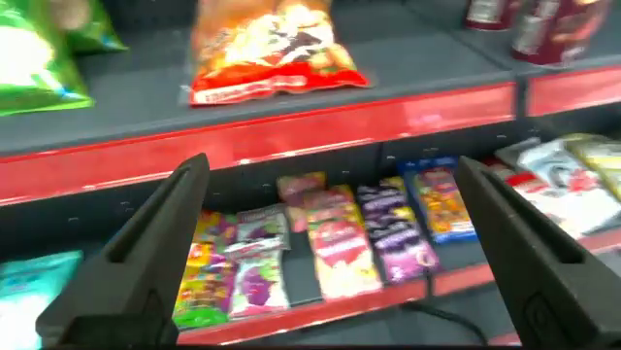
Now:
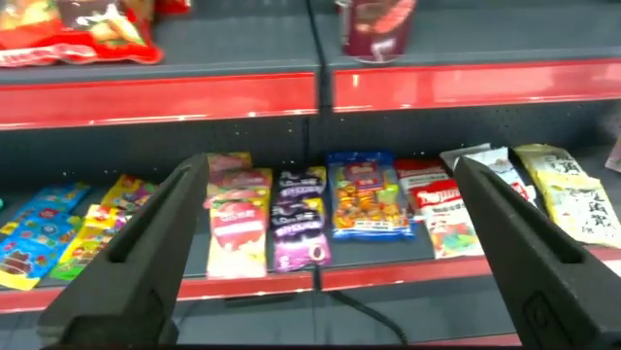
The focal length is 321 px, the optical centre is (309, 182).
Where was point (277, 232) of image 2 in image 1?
[379, 245]
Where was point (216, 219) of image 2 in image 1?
[318, 240]
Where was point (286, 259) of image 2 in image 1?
[397, 269]
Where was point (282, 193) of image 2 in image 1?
[368, 207]
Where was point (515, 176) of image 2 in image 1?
[574, 164]
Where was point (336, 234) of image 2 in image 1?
[438, 239]
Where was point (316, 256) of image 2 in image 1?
[426, 262]
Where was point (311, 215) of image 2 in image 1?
[403, 224]
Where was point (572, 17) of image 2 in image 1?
out of view
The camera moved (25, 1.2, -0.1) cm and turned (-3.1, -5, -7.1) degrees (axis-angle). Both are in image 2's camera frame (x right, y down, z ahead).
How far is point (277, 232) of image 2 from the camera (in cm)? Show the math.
In image 1: (379, 245)
Lens distortion: small
Corrected for the turn = (379, 245) rotated by (3.1, 5, 7.1) degrees = (401, 238)
Shift in x = 401 - 277 = 124 px
Pixels from centre = 401 - 309 = 92 px
Depth = (focal length * move right - pixels from centre * move ahead) / shift = (321 * 25 - 92 * (-0.1)) / 124 = (8025 - (-9.2)) / 124 = 8034.2 / 124 = 64.8 cm
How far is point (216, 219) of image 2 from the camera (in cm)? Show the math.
In image 1: (318, 240)
Lens distortion: small
Corrected for the turn = (318, 240) rotated by (3.1, 5, 7.1) degrees = (340, 225)
Shift in x = 340 - 216 = 124 px
Pixels from centre = 340 - 309 = 31 px
Depth = (focal length * move right - pixels from centre * move ahead) / shift = (321 * 25 - 31 * (-0.1)) / 124 = (8025 - (-3.1)) / 124 = 8028.1 / 124 = 64.7 cm
